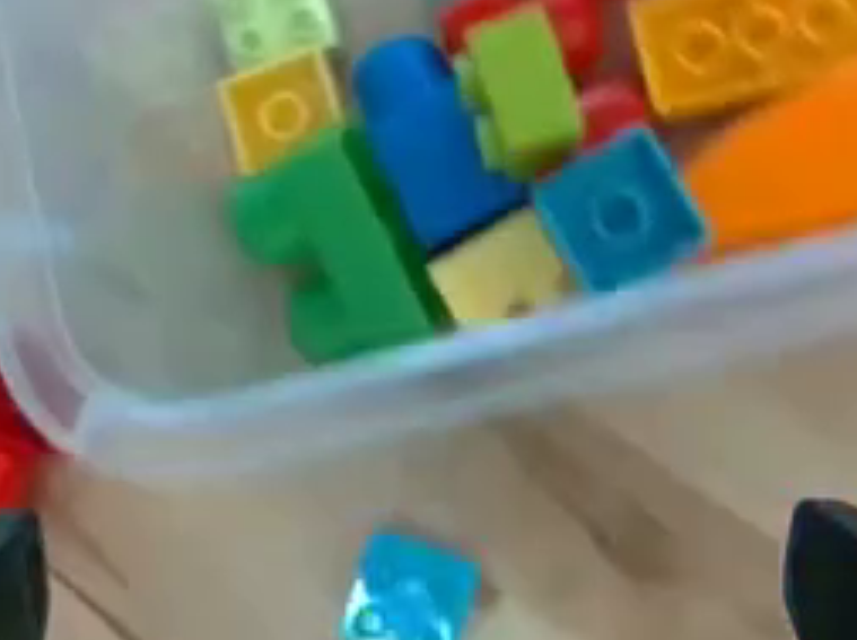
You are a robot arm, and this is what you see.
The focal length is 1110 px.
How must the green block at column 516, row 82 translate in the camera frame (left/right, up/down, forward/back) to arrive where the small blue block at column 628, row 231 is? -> 2.8 centimeters right, 3.4 centimeters down, 0.8 centimeters forward
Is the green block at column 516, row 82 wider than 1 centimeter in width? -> Yes
